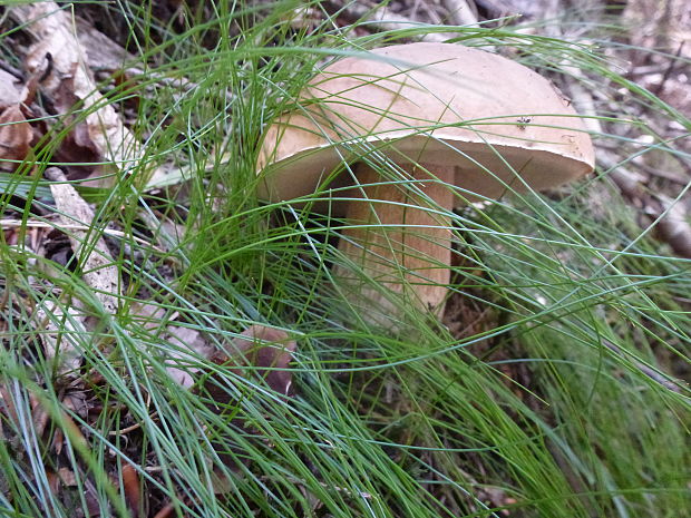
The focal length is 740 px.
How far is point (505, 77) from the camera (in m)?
0.28
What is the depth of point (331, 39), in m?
0.27
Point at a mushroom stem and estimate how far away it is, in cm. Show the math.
Location: (399, 240)
Edge pixels: (381, 322), (412, 166)
Span in pixels = sqrt((412 - 381)^2 + (322 - 166)^2) = 159 px
Physical span ≈ 6.5 cm
Distance from the camera = focal length * physical span / span in pixels = 740 * 6.5 / 159 = 30.3 cm
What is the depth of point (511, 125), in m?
0.26
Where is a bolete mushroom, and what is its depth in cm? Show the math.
Location: (418, 147)
Edge pixels: (261, 194), (572, 110)
Span in pixels = sqrt((572 - 261)^2 + (194 - 110)^2) = 322 px
Physical span ≈ 11.8 cm
Distance from the camera = focal length * physical span / span in pixels = 740 * 11.8 / 322 = 27.1 cm
